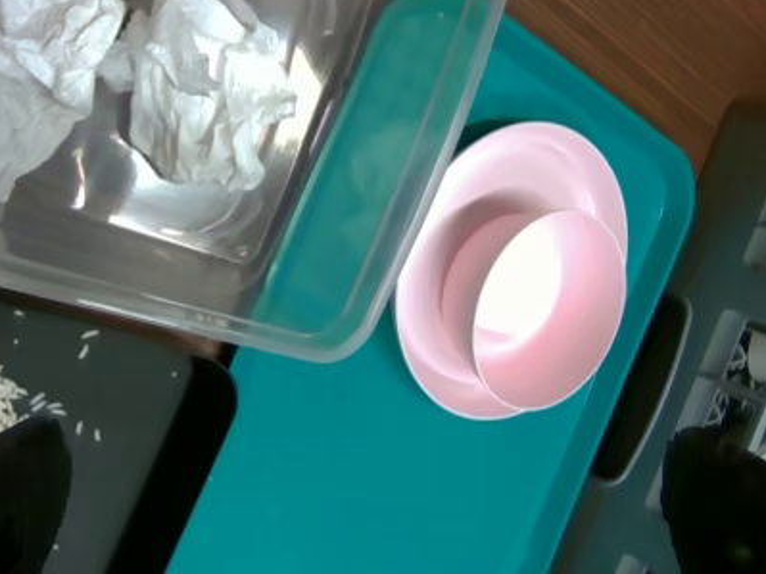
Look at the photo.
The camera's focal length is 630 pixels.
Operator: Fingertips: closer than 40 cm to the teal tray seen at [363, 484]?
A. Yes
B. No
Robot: A.
